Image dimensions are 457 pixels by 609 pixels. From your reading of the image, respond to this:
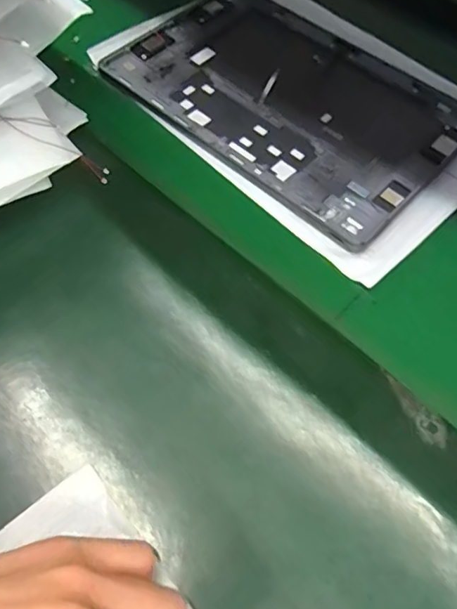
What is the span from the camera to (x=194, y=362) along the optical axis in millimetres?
310

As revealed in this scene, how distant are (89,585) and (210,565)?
0.074 meters

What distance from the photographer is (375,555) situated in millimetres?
271

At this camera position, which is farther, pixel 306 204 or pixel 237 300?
pixel 306 204

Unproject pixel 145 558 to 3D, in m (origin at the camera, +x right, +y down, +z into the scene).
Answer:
(-0.036, 0.110, 0.246)

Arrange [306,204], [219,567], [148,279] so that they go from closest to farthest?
[219,567], [148,279], [306,204]

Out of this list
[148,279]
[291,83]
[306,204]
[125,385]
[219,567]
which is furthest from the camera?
[291,83]

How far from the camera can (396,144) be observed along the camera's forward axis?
39.6 cm

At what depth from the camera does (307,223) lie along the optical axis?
36.1 centimetres

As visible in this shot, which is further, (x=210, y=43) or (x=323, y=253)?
(x=210, y=43)

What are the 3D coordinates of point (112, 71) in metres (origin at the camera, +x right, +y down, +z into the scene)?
(-0.093, -0.187, 0.421)

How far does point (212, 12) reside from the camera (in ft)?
1.527

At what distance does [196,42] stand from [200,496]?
0.355 metres

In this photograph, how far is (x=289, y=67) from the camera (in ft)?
1.411

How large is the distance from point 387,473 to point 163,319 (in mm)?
143

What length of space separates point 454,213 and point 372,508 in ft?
0.649

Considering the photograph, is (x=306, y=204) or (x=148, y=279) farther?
(x=306, y=204)

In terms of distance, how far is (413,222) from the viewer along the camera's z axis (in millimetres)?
362

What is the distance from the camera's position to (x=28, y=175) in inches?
12.57

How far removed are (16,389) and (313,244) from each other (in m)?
0.199

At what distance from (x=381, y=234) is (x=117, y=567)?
9.65 inches

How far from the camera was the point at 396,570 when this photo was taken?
0.882ft

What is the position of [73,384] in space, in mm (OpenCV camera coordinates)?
(-85, 43, 301)
